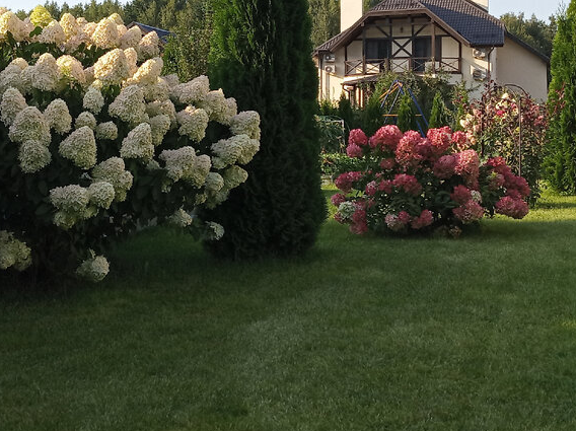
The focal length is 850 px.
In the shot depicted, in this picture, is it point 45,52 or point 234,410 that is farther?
point 45,52

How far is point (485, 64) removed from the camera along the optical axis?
111 ft

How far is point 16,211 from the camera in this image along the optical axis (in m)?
5.74

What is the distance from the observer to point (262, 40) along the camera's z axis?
7523 mm

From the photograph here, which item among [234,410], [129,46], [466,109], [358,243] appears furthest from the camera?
[466,109]

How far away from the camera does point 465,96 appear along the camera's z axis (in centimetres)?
1471

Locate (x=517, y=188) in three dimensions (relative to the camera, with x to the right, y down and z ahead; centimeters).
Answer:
(256, -32, 977)

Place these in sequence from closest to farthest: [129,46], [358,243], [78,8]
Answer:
1. [129,46]
2. [358,243]
3. [78,8]

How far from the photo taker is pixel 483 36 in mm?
33421

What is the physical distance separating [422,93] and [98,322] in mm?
20493

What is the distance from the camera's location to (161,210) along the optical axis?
6.17 m

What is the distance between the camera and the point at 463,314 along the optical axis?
573 centimetres

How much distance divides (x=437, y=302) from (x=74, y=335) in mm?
2488

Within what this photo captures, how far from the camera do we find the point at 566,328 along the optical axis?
5394 millimetres

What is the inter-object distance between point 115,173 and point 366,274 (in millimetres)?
2487

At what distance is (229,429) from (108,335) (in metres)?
1.74

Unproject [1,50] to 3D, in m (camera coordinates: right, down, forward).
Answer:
(-2.26, -1.30, 6.51)

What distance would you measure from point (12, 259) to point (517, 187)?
6.08 meters

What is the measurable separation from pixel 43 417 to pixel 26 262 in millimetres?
2303

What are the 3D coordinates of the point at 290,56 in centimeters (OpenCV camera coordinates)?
(2, -144, 766)

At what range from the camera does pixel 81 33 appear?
686 centimetres

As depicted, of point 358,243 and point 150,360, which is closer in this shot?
point 150,360
